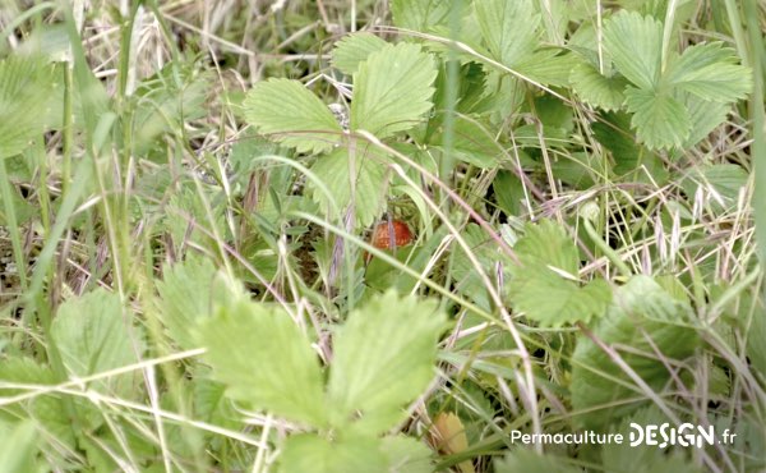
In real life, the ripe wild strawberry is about 17 millimeters long.
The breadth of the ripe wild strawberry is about 10 millimeters.
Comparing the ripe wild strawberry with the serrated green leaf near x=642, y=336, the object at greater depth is the ripe wild strawberry.
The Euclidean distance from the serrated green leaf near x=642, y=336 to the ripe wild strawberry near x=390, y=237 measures 114 millimeters.
